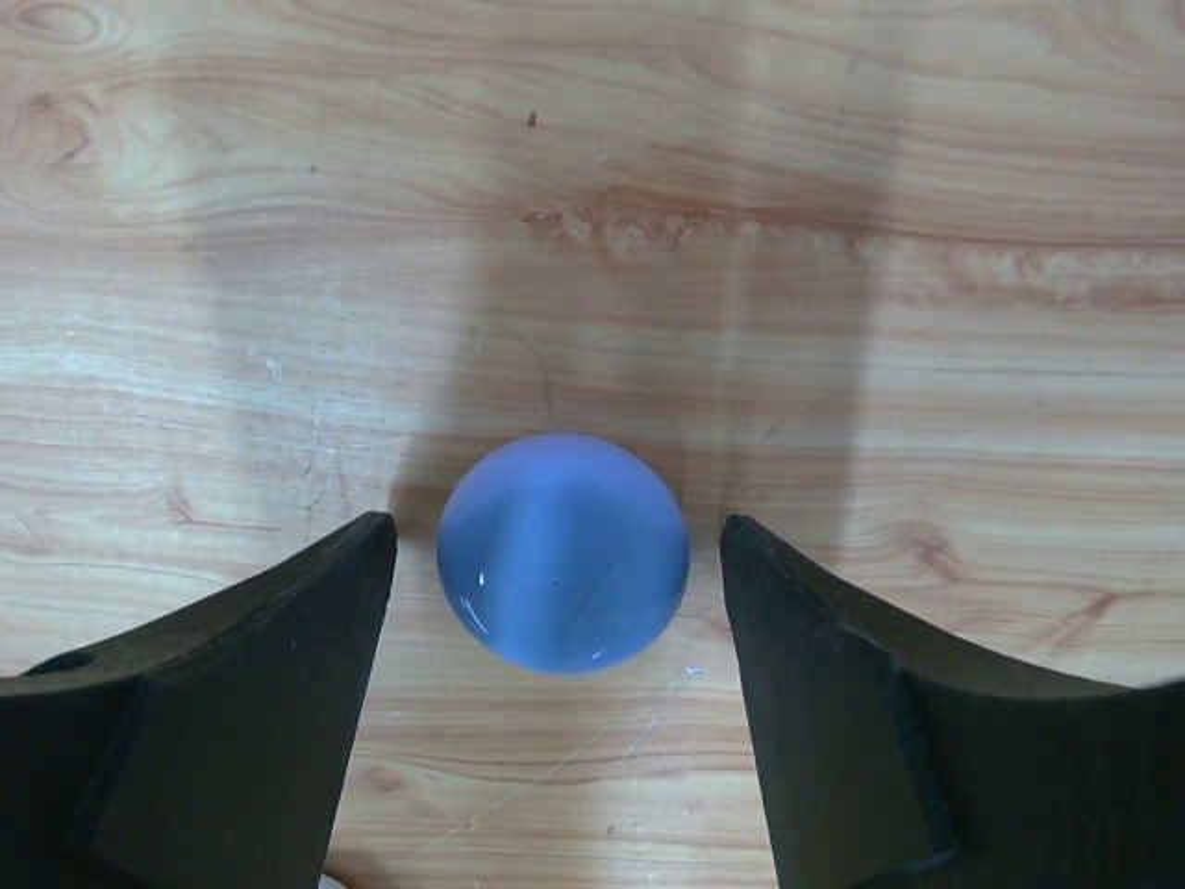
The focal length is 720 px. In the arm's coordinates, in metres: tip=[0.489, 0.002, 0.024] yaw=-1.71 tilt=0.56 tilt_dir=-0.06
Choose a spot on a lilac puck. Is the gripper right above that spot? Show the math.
Lilac puck: pixel (561, 538)
Going straight down, the gripper lands at: (556, 534)
Gap right in the image ~ 0.003 m
Gap up in the image ~ 0.007 m
Image right, in the arm's axes = (cos(yaw), sin(yaw)) = (cos(-1.71), sin(-1.71)) = (-0.139, -0.990)
Image up, in the arm's axes = (-sin(yaw), cos(yaw)) = (0.990, -0.139)
Move = gap right * image right + gap up * image up = 0.003 * (-0.139, -0.990) + 0.007 * (0.990, -0.139) = (0.007, -0.004) m
Goal = tip + move = (0.489, 0.002) + (0.007, -0.004) = (0.496, -0.002) m
Distance to move = sqrt(0.007**2 + (-0.004)**2) = 0.008 m
Lined up (within 0.02 m)? 0.008 < 0.02, so yes
